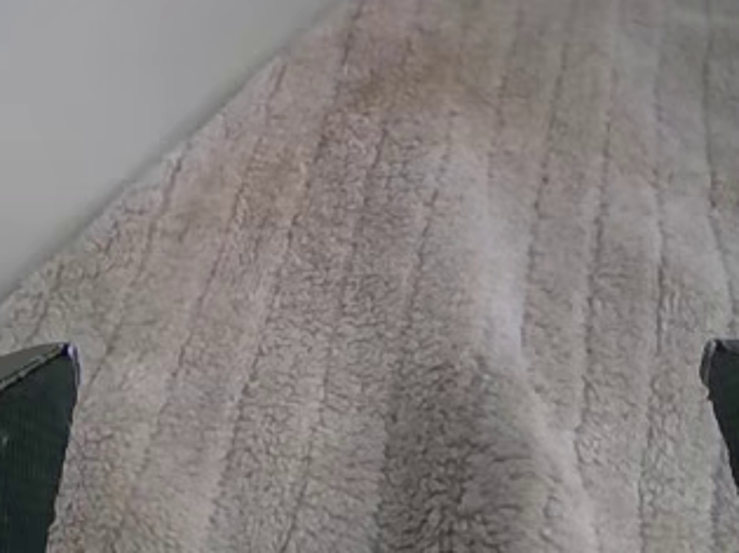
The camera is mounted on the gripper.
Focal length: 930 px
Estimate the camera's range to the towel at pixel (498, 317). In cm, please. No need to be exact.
Approximately 15cm.

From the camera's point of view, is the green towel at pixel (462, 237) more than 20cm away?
Can't see any green towel.

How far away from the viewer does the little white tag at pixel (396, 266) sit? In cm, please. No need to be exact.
No little white tag in this image.

